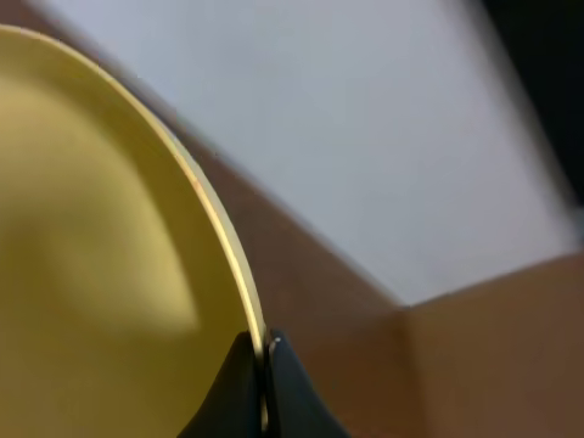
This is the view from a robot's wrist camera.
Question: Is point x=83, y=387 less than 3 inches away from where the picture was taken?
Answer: No

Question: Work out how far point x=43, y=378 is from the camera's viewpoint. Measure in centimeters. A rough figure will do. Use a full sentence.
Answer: Along the camera's viewing axis, point x=43, y=378 is 13 centimeters out.

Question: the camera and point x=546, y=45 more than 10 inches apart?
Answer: Yes

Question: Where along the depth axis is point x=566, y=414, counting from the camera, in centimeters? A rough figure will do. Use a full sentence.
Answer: The camera is separated from point x=566, y=414 by 66 centimeters.

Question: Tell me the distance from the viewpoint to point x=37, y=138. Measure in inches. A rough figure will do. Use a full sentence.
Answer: The distance between the lens and point x=37, y=138 is 4 inches.

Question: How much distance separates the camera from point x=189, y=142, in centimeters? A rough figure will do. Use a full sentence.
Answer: The distance between the lens and point x=189, y=142 is 56 centimeters.

